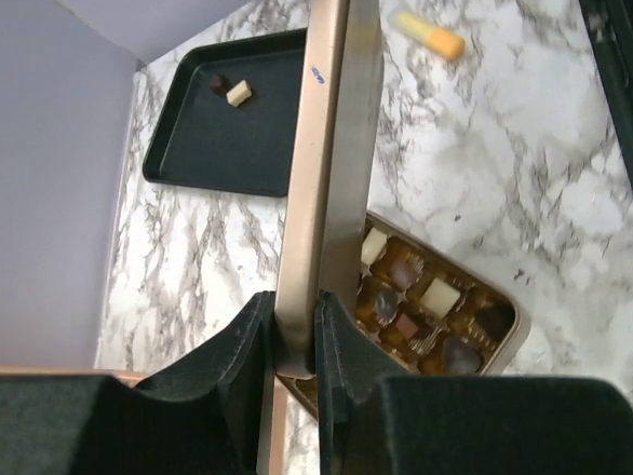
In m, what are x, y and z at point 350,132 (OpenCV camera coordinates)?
(0.012, -0.038, 0.154)

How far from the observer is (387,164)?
47.3cm

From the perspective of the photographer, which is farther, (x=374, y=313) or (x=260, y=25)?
(x=260, y=25)

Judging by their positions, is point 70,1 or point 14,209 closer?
point 14,209

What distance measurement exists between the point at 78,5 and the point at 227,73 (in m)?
0.32

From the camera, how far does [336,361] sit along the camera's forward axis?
0.09 m

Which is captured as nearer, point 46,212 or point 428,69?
point 428,69

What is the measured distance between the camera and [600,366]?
318mm

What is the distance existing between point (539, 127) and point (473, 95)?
0.257 feet

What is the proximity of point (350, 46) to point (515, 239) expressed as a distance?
0.30m

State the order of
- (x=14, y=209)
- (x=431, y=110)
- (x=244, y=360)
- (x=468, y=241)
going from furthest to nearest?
1. (x=14, y=209)
2. (x=431, y=110)
3. (x=468, y=241)
4. (x=244, y=360)

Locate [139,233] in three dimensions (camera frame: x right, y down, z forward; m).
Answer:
(-0.289, -0.006, 0.691)

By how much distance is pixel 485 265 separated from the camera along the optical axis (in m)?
0.39

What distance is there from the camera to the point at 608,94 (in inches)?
14.64

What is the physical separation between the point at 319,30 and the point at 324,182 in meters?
0.05

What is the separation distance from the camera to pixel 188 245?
61.7 centimetres

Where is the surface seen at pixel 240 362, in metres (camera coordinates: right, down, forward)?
(-0.015, 0.025, 0.085)

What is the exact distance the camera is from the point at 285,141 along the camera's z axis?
1.860 ft

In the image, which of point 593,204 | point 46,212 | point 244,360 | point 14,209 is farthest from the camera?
point 46,212

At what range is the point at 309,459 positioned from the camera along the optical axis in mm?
422

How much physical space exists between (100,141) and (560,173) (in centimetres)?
72.8

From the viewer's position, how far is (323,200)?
126 mm

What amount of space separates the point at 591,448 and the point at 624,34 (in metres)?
0.47
